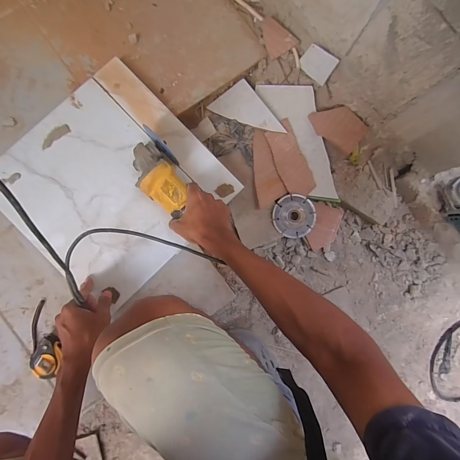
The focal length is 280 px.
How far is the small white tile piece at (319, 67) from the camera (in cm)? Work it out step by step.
Opposite edges: (301, 55), (330, 76)
Physical size: about 7.9 cm
Apparent size = sqrt((330 - 301)^2 + (76 - 55)^2) = 36 px
Depth = focal length * physical size / apparent size = 280 * 7.9 / 36 = 61.4 cm
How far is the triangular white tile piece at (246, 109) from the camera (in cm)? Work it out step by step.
Opposite edges: (241, 79), (285, 133)
Physical size: about 16.4 cm
Apparent size = sqrt((285 - 241)^2 + (133 - 79)^2) = 70 px
Depth = focal length * physical size / apparent size = 280 * 16.4 / 70 = 65.6 cm
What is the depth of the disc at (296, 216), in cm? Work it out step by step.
Opposite edges: (293, 193), (293, 238)
Physical size: about 10.1 cm
Apparent size = 238 - 193 = 45 px
Depth = focal length * physical size / apparent size = 280 * 10.1 / 45 = 62.8 cm
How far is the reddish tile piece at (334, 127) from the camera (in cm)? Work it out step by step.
Opposite edges: (309, 114), (357, 147)
Physical size: about 13.1 cm
Apparent size = sqrt((357 - 309)^2 + (147 - 114)^2) = 58 px
Depth = focal length * physical size / apparent size = 280 * 13.1 / 58 = 63.2 cm
